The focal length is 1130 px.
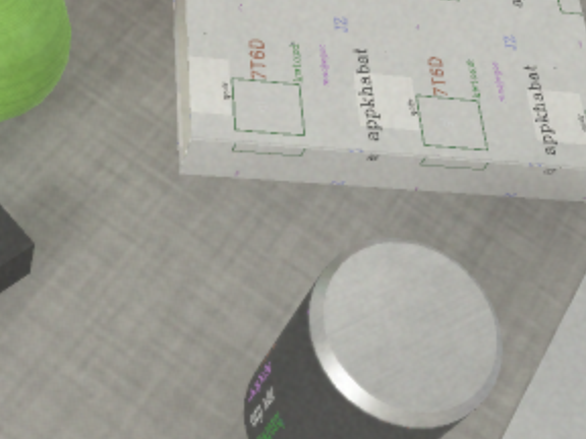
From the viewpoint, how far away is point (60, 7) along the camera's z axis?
1.616 feet

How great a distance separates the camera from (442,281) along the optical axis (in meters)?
0.418

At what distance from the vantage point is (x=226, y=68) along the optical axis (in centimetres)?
53.7

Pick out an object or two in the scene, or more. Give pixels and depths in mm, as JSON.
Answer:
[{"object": "can", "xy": [371, 370], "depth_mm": 392}, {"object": "book", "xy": [381, 55], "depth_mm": 566}]

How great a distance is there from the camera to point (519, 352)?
0.543 m

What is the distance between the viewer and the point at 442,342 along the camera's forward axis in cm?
40.5

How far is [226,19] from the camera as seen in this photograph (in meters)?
0.551
